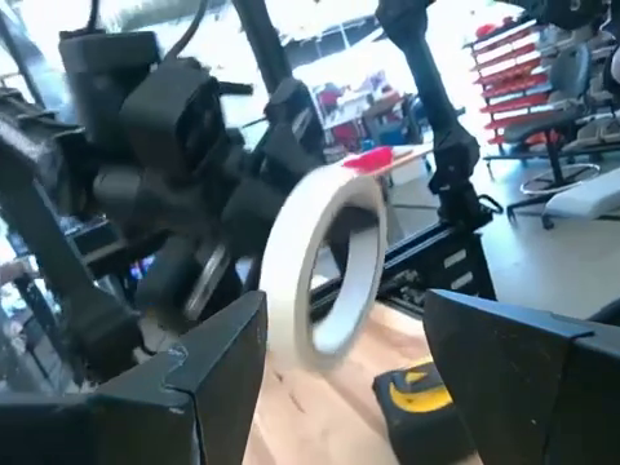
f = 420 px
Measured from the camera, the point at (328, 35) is 3923 mm away.
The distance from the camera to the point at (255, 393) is 90 mm.
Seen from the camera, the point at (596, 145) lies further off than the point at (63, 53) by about 2533 mm.
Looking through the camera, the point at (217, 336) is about 75 mm away.
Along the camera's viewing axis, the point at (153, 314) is 214 mm out.
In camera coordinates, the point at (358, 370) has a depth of 465 mm.
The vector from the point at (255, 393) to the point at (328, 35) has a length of 4272 mm.
